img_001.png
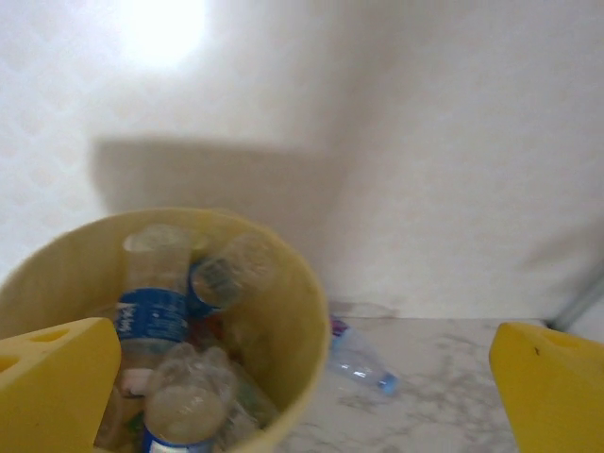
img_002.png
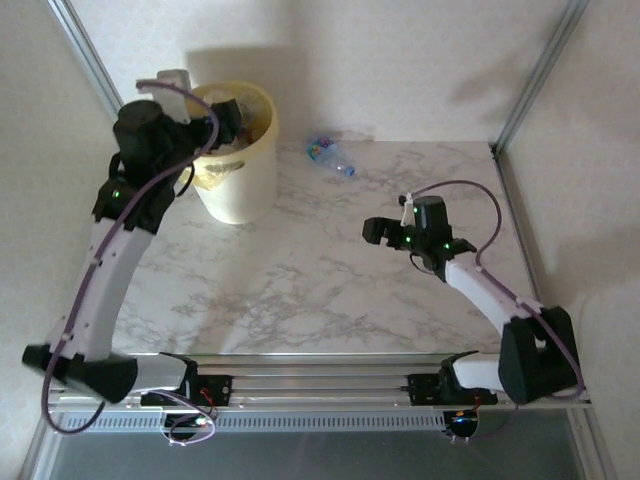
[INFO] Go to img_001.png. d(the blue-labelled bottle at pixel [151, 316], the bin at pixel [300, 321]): 138 mm
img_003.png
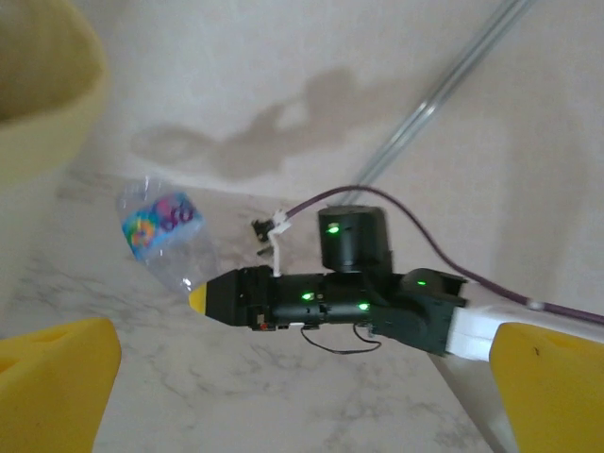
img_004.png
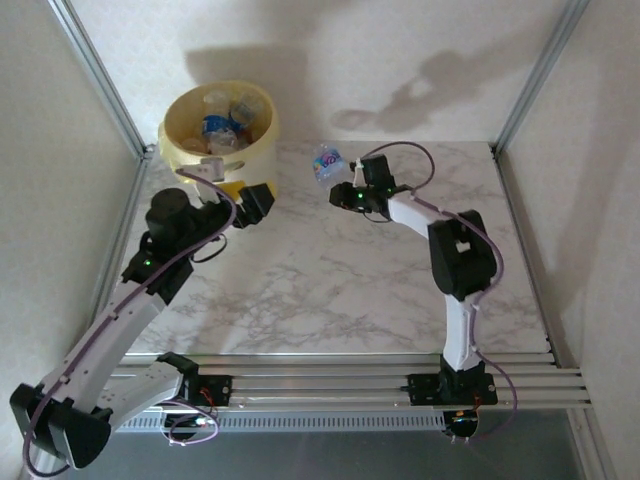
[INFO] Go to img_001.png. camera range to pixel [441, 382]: 658 mm
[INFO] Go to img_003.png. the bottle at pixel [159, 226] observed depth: 446 mm
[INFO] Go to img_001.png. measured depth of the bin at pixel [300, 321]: 364 mm
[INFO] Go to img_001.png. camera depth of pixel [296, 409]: 259 mm
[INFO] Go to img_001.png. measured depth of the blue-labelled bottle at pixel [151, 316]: 321 mm
